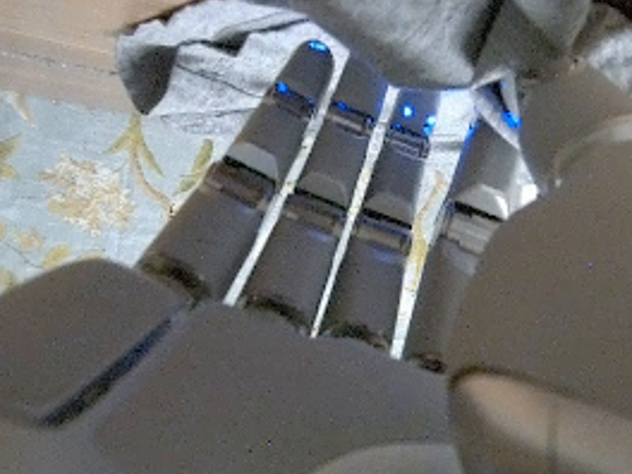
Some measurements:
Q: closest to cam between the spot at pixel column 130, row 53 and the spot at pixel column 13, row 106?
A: spot at pixel column 130, row 53
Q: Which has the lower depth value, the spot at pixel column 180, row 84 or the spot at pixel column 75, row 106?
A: spot at pixel column 180, row 84
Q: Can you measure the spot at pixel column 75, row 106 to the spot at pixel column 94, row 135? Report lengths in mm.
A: 33
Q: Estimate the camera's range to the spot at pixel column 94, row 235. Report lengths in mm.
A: 643
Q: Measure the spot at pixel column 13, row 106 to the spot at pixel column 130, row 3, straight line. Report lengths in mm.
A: 461
